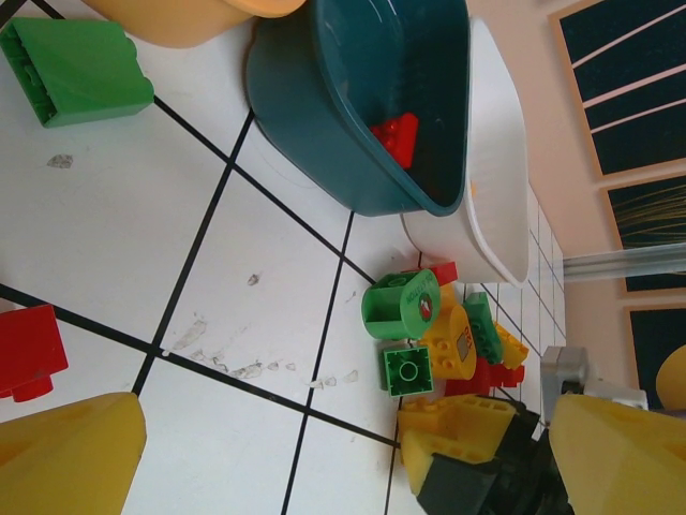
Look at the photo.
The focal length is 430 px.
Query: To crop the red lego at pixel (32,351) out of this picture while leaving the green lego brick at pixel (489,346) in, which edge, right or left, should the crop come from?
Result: Left.
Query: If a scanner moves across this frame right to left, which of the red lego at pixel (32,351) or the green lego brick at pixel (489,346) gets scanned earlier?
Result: The green lego brick.
